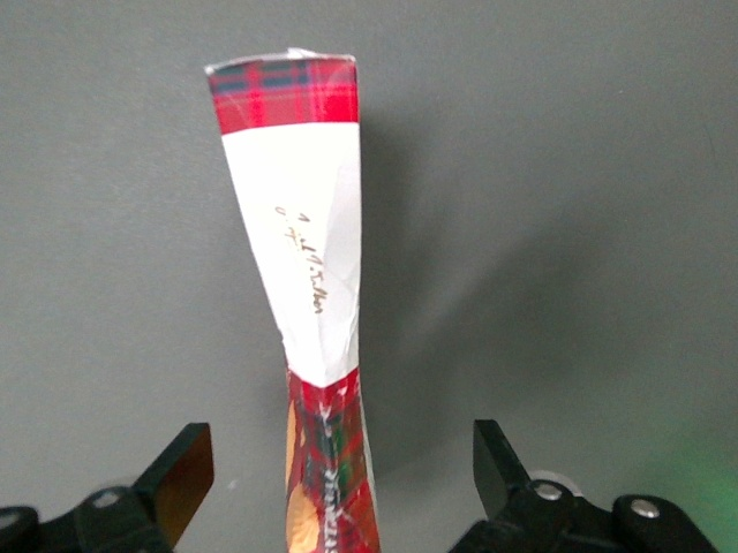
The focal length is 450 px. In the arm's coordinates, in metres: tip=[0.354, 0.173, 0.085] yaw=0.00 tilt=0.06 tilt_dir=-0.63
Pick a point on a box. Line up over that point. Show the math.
Box: pixel (302, 288)
Spot straight below the gripper: (339, 425)
Gap right in the image ≈ -0.009 m
Gap up in the image ≈ 0.057 m
Image right, in the arm's axes = (cos(yaw), sin(yaw)) = (cos(0.00), sin(0.00)) = (1.000, 0.000)
Image up, in the arm's axes = (-sin(yaw), cos(yaw)) = (0.000, 1.000)
Move = gap right · image right + gap up · image up = -0.009 · (1.000, 0.000) + 0.057 · (0.000, 1.000) = (-0.009, 0.057) m
Target = tip + move = (0.354, 0.173) + (-0.009, 0.057) = (0.345, 0.230) m
Distance to move = √((-0.009)² + 0.057²) = 0.058 m
Lined up already (within 0.02 m)? 0.058 ≥ 0.02, so no
